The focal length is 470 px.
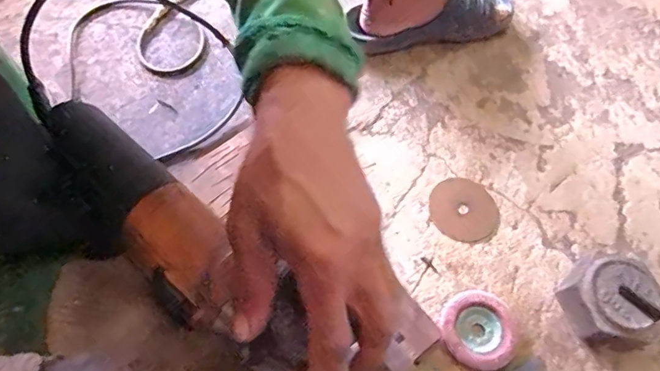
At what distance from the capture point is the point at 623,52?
733mm

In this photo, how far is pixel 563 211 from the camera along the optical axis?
60.8 cm

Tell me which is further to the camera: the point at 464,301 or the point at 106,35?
the point at 106,35

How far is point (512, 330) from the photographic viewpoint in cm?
53.3

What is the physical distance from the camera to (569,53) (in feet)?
2.38

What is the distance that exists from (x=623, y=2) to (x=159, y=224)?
2.690 ft

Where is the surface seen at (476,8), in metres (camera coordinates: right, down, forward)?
(0.210, -0.254, 0.683)

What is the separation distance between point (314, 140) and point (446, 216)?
38.9 cm

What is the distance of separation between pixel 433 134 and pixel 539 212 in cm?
17.0

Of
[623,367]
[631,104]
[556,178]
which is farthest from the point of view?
[631,104]

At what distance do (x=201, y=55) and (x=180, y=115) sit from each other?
0.336ft

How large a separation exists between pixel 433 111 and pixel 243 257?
0.49m

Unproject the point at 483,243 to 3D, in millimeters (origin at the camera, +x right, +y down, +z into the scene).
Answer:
(192, 72, 591)

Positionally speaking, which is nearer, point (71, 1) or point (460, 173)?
point (460, 173)

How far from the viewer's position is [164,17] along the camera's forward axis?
711 mm

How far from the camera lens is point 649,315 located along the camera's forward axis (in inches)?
19.94

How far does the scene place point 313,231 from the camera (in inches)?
9.26

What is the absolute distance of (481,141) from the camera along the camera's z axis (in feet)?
2.14

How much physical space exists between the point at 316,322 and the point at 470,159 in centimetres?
45.7

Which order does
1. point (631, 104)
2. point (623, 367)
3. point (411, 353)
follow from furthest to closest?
point (631, 104)
point (623, 367)
point (411, 353)

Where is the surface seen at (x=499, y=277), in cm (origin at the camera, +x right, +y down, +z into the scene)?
(20.3, 11.0, 56.8)

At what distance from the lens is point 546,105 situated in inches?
26.89

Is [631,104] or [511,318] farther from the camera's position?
[631,104]
